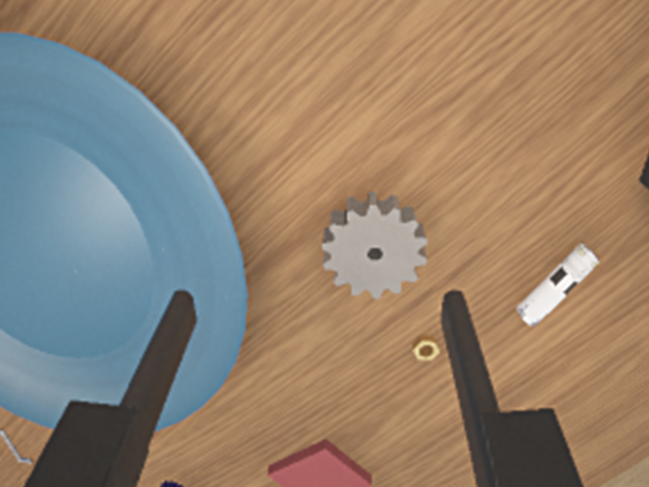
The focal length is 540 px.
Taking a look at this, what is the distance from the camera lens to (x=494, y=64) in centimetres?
22.1

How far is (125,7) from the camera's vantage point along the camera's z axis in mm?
215

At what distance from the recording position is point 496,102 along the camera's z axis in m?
0.230

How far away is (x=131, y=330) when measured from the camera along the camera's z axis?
0.296m

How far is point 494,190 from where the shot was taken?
9.84 inches

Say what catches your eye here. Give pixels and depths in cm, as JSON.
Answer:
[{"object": "battery", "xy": [557, 285], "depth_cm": 25.9}, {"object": "nut", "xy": [424, 352], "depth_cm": 29.4}, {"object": "tile", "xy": [321, 474], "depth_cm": 34.1}, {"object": "gear", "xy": [375, 233], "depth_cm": 24.5}, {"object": "plate", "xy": [46, 226], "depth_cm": 26.6}]

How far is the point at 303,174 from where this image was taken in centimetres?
25.1

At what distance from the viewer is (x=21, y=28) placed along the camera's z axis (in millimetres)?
219
